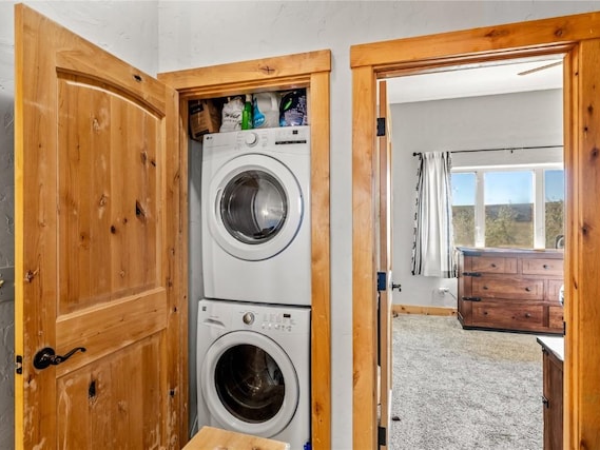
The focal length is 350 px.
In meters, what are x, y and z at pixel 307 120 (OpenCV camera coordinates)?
(0.04, -0.56, 1.84)

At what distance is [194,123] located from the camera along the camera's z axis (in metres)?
2.00

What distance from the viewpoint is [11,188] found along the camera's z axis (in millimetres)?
1228

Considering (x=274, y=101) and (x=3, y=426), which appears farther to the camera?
(x=274, y=101)

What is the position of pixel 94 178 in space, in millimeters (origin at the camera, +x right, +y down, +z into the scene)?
(-775, -175, 1325)

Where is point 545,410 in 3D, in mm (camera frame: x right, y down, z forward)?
(1186, 895, 1635)

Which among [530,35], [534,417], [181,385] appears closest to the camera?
[530,35]

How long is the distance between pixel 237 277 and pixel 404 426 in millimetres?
1449

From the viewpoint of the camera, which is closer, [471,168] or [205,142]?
[205,142]

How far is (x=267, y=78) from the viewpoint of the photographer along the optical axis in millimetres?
1639

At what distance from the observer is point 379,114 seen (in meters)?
1.74

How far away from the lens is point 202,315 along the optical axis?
1883 millimetres

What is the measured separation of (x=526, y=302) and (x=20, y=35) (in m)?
4.56

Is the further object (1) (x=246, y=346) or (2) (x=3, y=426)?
(1) (x=246, y=346)

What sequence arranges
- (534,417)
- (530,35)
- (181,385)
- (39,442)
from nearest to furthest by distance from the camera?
(39,442), (530,35), (181,385), (534,417)

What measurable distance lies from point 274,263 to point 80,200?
87 centimetres

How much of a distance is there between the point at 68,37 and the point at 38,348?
1029 mm

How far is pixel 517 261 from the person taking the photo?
3.79m

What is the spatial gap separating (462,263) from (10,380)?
4109 millimetres

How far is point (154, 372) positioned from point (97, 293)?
0.53 m

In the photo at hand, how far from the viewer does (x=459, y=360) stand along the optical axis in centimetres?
314

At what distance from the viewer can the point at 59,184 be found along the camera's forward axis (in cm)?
119

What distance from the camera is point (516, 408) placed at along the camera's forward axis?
2.36m
